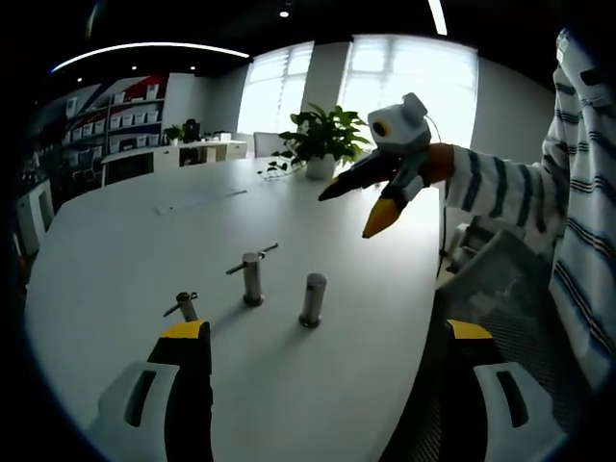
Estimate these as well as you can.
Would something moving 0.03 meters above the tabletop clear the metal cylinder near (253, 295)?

no

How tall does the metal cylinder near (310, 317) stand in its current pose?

about 0.065 meters

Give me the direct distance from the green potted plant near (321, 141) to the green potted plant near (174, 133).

about 2.803 meters

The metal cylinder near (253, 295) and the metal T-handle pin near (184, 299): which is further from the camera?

the metal cylinder

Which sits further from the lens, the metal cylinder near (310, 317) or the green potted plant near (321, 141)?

the green potted plant

